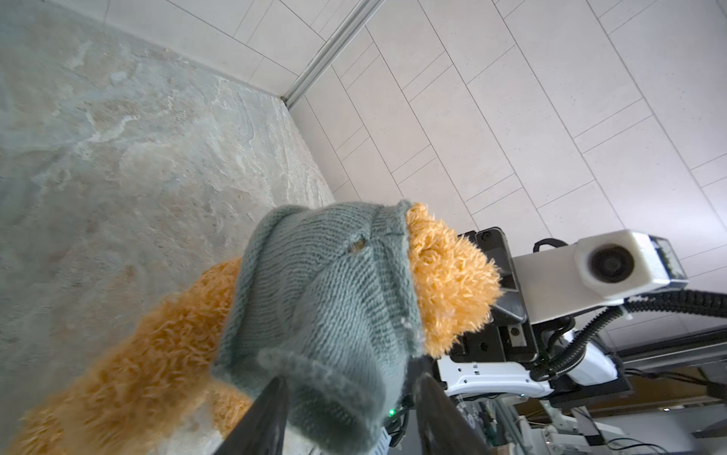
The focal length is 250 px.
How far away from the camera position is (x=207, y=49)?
0.57 meters

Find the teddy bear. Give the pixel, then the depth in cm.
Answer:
[448,275], 11.4 cm

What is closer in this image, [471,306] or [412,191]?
[471,306]

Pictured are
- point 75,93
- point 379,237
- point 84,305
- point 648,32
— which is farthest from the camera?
point 648,32

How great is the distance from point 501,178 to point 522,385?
445 millimetres

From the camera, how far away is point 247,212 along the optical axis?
1.588 feet

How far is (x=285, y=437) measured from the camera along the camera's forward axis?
34.9 centimetres

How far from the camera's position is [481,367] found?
17.22 inches

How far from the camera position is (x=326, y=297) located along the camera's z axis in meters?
0.10

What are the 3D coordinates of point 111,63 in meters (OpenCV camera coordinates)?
(-0.378, -0.266, 0.401)

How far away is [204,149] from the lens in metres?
0.47

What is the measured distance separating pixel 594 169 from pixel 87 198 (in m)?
0.90

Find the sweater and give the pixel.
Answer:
(314, 295)

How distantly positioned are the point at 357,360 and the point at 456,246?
67 mm

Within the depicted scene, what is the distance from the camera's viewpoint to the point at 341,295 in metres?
0.10

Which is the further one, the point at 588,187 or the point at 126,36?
the point at 588,187

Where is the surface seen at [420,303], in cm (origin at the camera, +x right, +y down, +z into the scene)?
(3.0, 2.5, 11.0)

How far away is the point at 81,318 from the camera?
0.25 metres

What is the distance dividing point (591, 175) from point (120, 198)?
0.87 m
